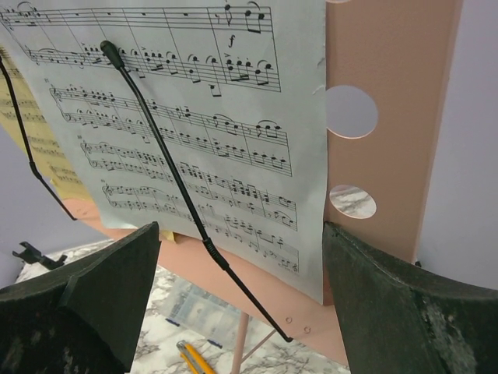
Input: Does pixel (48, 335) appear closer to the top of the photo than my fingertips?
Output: no
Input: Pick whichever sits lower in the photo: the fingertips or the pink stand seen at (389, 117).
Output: the fingertips
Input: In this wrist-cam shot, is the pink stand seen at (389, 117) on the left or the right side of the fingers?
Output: right
